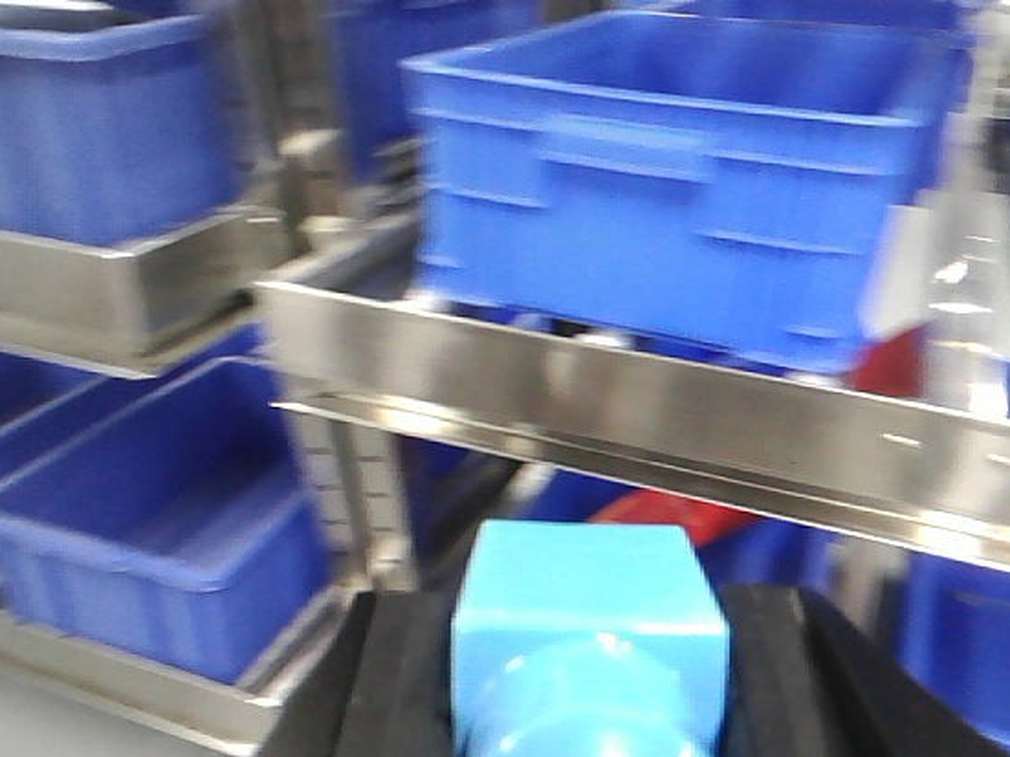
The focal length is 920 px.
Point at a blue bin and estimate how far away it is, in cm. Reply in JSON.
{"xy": [688, 178], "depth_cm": 59.6}
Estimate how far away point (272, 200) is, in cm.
87.4
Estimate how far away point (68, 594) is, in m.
1.058
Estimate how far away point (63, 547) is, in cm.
101.1
